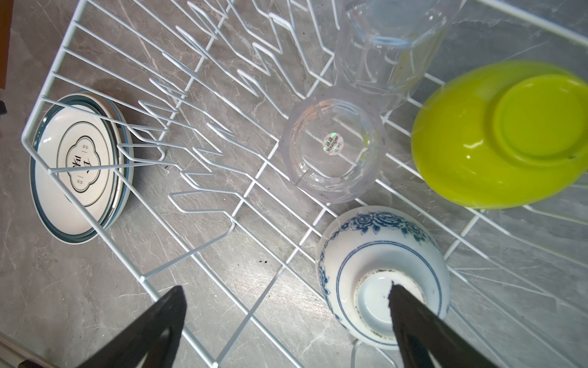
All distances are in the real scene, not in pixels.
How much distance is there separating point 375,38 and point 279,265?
0.759ft

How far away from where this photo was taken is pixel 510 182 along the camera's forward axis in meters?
0.139

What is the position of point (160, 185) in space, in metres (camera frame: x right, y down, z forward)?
(-0.187, 0.009, 0.307)

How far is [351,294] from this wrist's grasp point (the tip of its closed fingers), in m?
0.089

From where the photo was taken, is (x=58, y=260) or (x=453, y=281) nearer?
(x=453, y=281)

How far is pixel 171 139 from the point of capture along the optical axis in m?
0.304

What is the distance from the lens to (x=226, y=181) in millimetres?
278

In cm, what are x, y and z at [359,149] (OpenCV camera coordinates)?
(4.4, -1.6, 12.4)

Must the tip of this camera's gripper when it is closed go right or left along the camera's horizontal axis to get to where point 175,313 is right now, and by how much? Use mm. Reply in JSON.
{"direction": "left", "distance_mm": 46}

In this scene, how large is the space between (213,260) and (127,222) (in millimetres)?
162

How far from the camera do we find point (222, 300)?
27.7 cm

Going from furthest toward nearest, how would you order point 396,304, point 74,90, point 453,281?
point 74,90
point 453,281
point 396,304

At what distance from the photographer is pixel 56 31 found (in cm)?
38.1

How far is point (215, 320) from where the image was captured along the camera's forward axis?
28.0cm

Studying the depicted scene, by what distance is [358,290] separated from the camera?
0.152 m

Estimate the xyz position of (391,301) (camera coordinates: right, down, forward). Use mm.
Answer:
(48, 52, 93)

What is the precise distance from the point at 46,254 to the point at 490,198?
642 millimetres

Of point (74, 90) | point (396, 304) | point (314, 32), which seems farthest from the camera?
point (74, 90)

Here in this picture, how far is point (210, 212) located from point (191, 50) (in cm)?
21.9

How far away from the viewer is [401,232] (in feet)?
0.537

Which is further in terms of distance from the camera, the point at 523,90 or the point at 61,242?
the point at 61,242

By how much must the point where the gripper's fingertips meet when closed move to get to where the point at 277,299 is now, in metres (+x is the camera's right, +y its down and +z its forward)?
(-0.011, 0.090, 0.162)

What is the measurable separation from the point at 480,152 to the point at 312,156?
0.379 ft

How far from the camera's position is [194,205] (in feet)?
0.955

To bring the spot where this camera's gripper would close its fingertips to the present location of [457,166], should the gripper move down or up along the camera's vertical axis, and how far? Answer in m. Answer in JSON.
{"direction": "up", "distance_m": 0.059}

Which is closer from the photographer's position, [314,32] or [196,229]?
[314,32]

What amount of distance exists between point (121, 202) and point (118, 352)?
0.281 m
